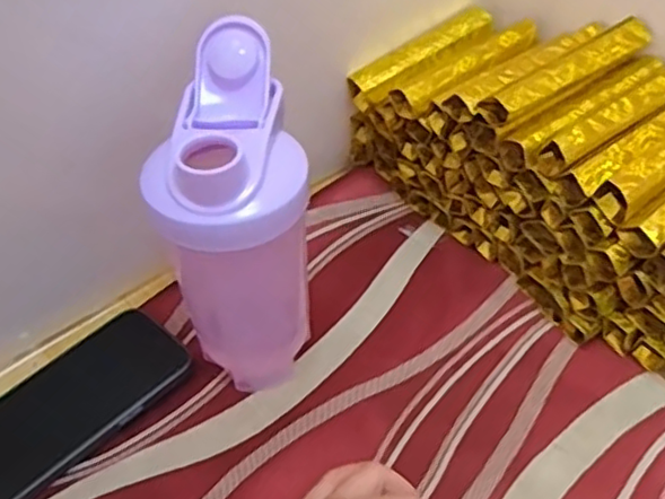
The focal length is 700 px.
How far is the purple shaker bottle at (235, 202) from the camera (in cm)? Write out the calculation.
Edges: (201, 34), (301, 349)
Actual size ≈ 19.6 cm
Size in pixels = √((301 - 201)² + (349 - 34)²) = 330 px
Distance = focal length · actual size / size in pixels = 700 · 19.6 / 330 = 41.6 cm
